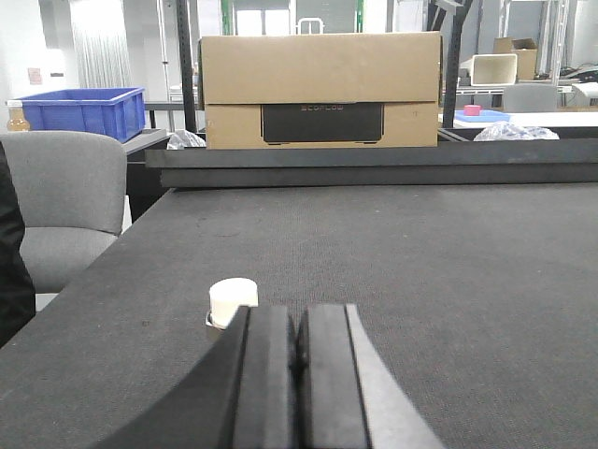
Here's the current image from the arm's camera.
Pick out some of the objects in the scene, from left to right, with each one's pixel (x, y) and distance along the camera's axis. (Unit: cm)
1. gray chair: [69, 186]; 115.9 cm
2. blue plastic crate: [118, 113]; 157.3 cm
3. clear plastic bag: [180, 139]; 149.8 cm
4. large cardboard box: [336, 90]; 89.7 cm
5. clear plastic bag: [499, 131]; 170.8 cm

